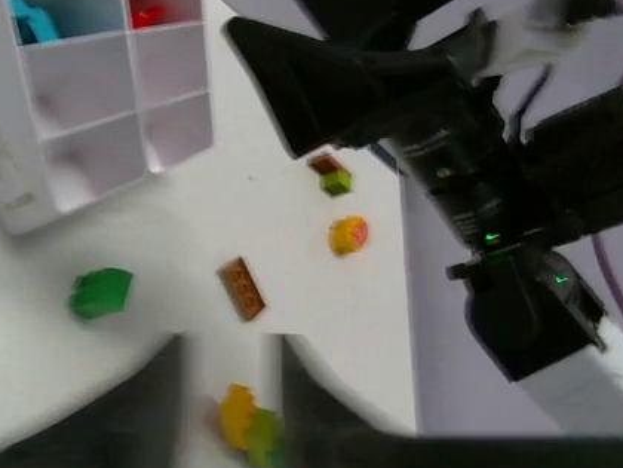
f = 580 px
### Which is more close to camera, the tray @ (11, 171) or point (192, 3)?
The tray @ (11, 171).

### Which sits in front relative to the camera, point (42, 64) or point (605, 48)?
Point (42, 64).

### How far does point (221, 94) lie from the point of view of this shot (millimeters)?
679 mm.

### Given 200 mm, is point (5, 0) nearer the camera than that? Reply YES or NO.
NO.

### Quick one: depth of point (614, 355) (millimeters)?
358 mm.

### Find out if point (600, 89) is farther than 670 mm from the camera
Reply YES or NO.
YES.

